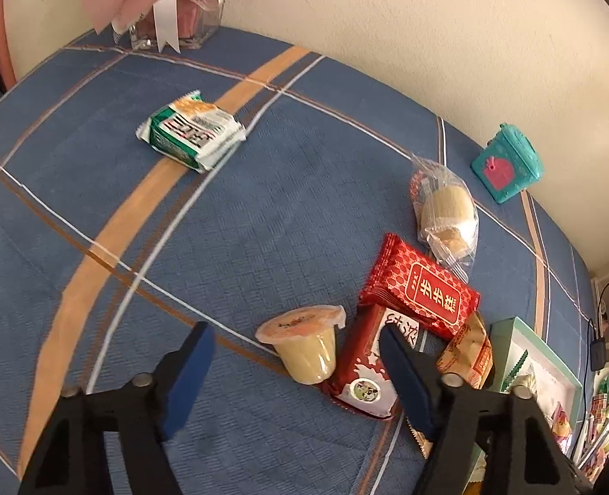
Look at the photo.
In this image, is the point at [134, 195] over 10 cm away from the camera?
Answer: Yes
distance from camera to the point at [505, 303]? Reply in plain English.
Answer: The distance between the camera and the point at [505, 303] comes out to 22.5 cm.
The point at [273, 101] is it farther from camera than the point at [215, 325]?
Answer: Yes
